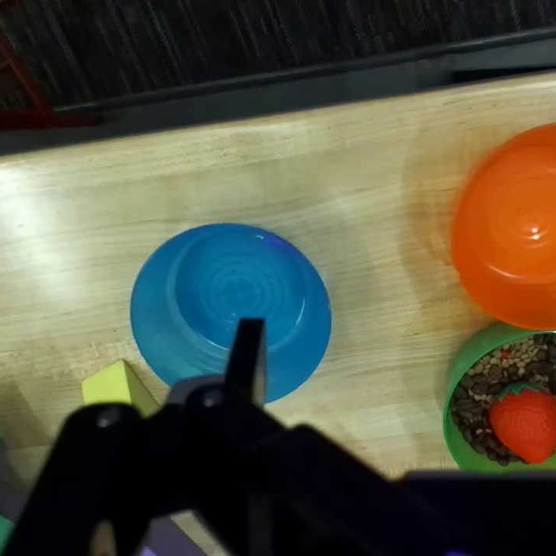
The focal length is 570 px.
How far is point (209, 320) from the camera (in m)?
0.382
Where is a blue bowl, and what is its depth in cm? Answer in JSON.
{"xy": [226, 272], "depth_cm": 37.0}
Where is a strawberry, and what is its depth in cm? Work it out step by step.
Location: (524, 411)
Opposite edges: (507, 447), (548, 393)
Apparent size = sqrt((548 - 507)**2 + (447 - 393)**2) = 68 px
Real size ~ 4.4 cm
Distance = focal length * real size / apparent size = 570 * 4.4 / 68 = 36.9 cm
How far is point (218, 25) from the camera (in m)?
1.169
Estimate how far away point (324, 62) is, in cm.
119.3
